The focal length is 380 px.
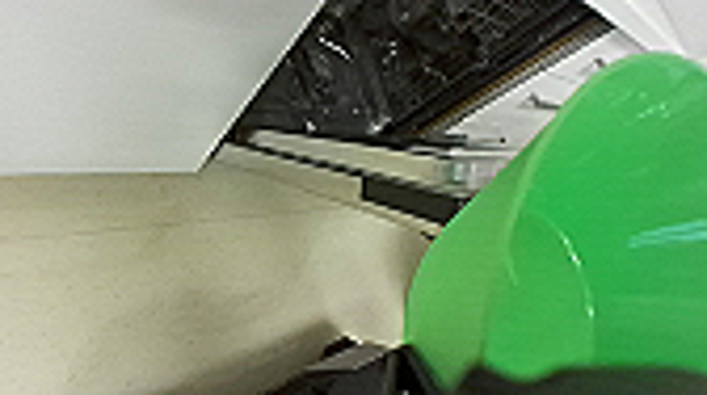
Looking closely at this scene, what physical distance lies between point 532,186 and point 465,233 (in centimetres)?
6.4

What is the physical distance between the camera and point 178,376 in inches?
32.59

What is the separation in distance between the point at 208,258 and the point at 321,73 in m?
0.64

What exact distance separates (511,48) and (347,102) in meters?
0.49

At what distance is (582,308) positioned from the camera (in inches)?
7.31

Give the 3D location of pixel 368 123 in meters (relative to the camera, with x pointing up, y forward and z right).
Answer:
(0.234, 1.207, 0.047)

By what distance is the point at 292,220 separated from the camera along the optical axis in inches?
44.80

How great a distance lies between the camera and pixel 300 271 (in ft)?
3.59

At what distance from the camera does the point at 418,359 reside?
0.391 ft

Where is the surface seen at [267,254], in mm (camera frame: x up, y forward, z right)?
(-156, 1048, -237)

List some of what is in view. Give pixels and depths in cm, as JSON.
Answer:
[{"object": "green bowl", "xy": [591, 233], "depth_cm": 18.3}]

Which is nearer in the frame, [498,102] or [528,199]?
[528,199]

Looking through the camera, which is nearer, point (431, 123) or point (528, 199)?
point (528, 199)

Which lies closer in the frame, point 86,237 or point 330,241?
point 86,237

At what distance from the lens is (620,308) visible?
0.591 feet

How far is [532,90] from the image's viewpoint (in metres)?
0.98

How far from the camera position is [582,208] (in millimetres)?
178

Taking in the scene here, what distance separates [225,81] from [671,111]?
0.61 meters
